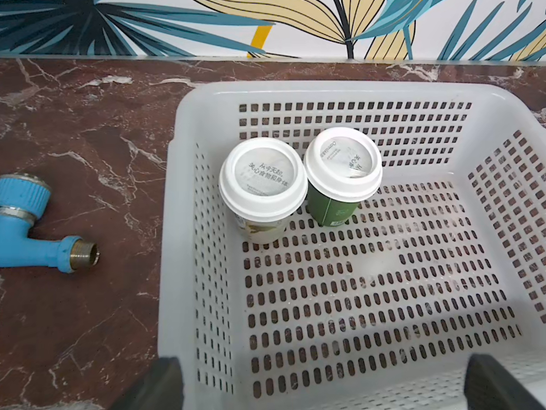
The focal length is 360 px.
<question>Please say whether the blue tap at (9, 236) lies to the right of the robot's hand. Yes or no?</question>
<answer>no</answer>
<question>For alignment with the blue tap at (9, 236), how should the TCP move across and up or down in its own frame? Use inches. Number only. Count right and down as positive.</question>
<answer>-9.8, 3.3</answer>
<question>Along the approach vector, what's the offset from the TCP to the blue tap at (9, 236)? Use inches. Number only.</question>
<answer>6.5</answer>
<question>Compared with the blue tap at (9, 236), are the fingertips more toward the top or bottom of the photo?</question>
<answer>bottom</answer>
